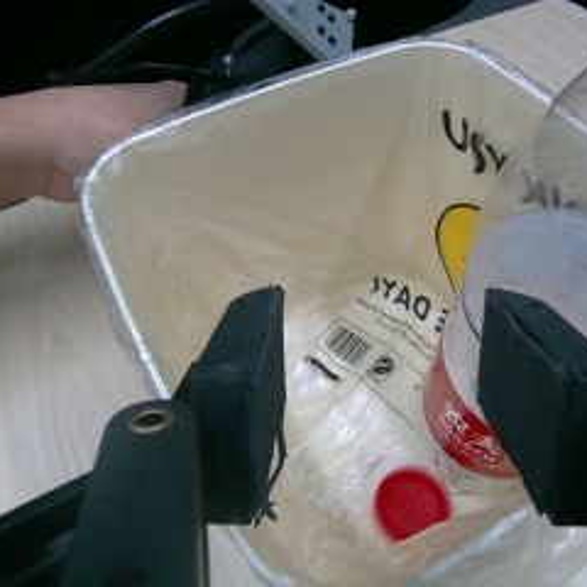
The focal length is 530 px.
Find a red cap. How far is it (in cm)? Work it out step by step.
Position in the image: (407, 502)
Edges: (377, 515), (439, 486)
Apparent span = √((439 − 377)² + (515 − 486)²) = 68 px
True span ≈ 3.1 cm
Depth = focal length × true span / apparent span = 530 × 3.1 / 68 = 24.2 cm
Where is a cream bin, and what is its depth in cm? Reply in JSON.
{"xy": [187, 231], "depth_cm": 20.8}
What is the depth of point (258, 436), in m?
0.08
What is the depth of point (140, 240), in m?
0.18
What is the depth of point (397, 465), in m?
0.25
